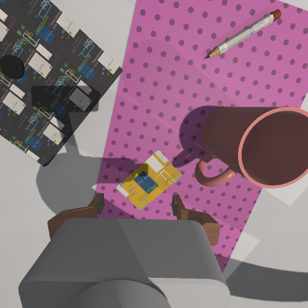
> Please tell me the depth of the card at pixel <149, 180> as seen from the camera. Measure in inches.
10.4 in
> What is the distance between the camera and the spot at <273, 221>? Measure in inches.
11.7 in
> I'd like the distance from the camera to the key at pixel <8, 66>. Measure in inches.
8.0 in
> Depth to the book at pixel <47, 79>, please. Measure in inches.
8.3 in
> What is the distance between the key at pixel <8, 66> and the card at pixel <149, 180>, measured point to point? Measure in inches.
8.8 in
> What depth would a depth sensor at the camera report for the pencil at pixel <246, 33>? Measure in inches.
8.4 in
> Is the spot at <64, 184> at a shallower depth than the spot at <231, 38>?
no
